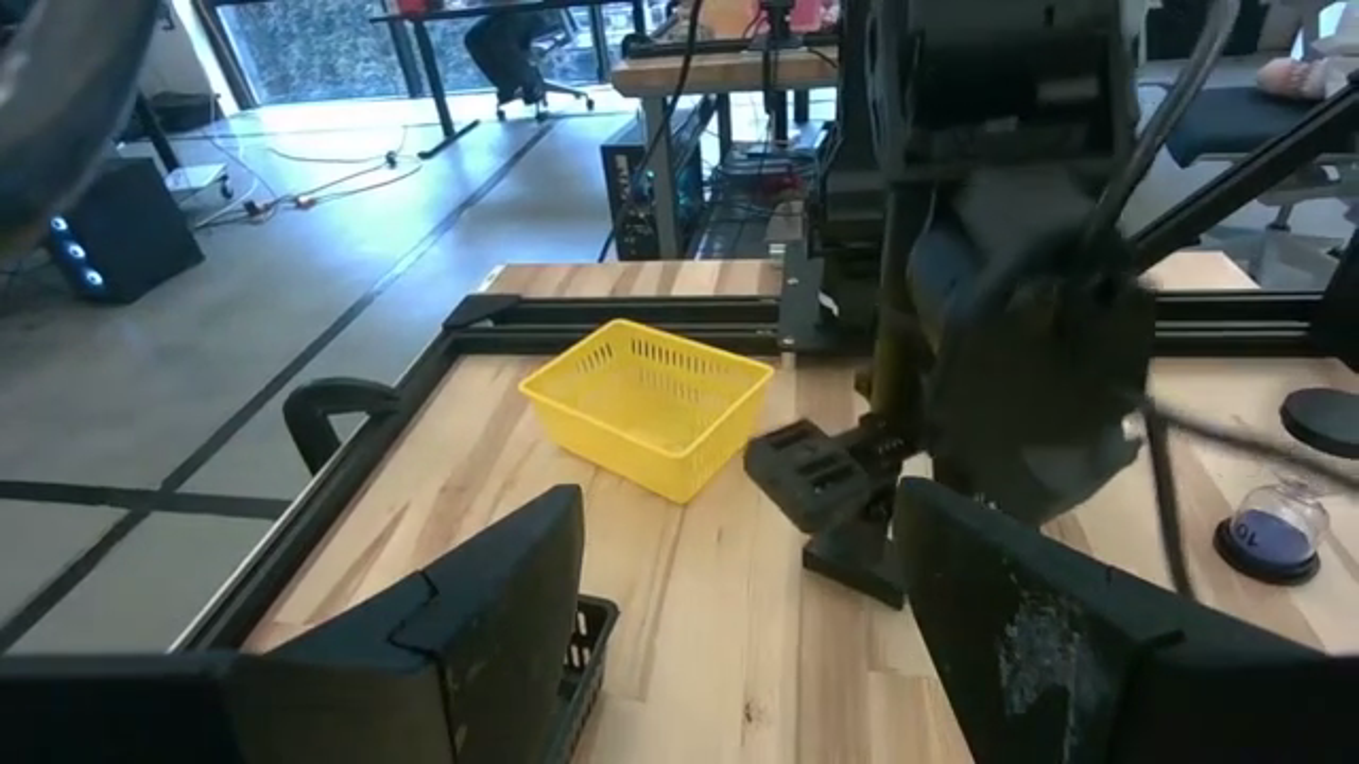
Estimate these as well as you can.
What size is the sand timer along its longest edge in centimetres? No need to be exact. Answer in JSON. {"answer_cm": 5}
how far away is the sand timer from the camera in this shot
Measure in centimetres. No need to be exact. Answer in JSON. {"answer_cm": 37}
What's the depth to the yellow bin in centimetres? No need to be exact. Answer in JSON. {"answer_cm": 56}
